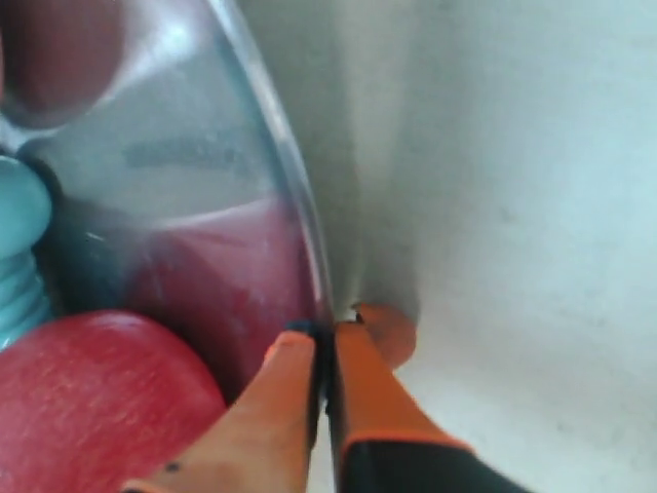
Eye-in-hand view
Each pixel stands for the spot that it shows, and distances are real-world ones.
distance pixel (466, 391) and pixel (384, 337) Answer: Approximately 2.8 centimetres.
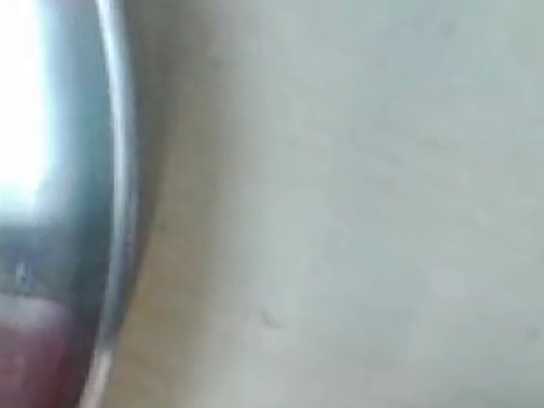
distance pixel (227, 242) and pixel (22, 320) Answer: Approximately 4.4 centimetres.
